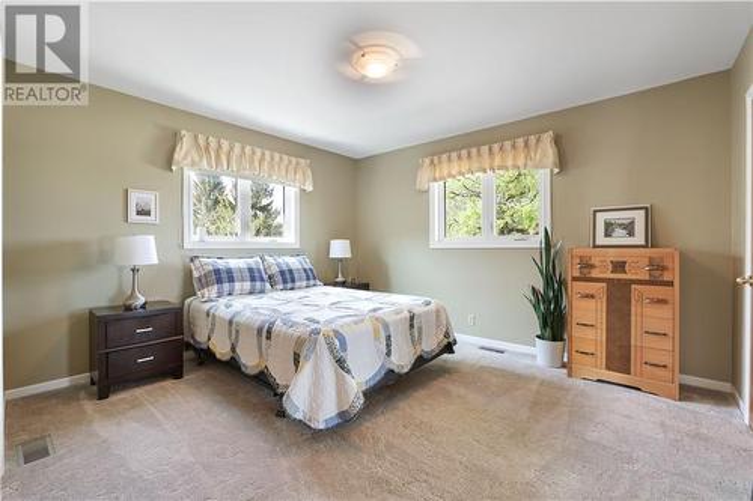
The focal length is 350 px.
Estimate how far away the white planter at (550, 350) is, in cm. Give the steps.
Edge pixels: (549, 340), (549, 368)
Real size: about 25.4 cm
Apparent size = 368 - 340 = 28 px
Depth = focal length * real size / apparent size = 350 * 25.4 / 28 = 317.5 cm
